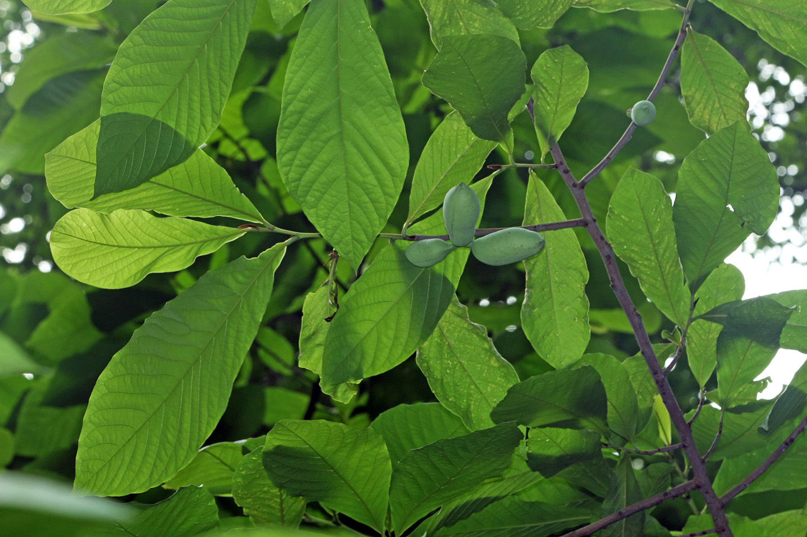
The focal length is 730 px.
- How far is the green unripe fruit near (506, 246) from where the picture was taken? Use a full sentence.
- The camera's distance to the green unripe fruit near (506, 246) comes out to 57.7 centimetres.
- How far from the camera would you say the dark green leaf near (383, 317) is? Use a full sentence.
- The z-distance from the camera to the dark green leaf near (383, 317) is 61.5 centimetres.
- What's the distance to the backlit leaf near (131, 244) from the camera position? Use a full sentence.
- By my estimate, the backlit leaf near (131, 244) is 67.2 centimetres from the camera.
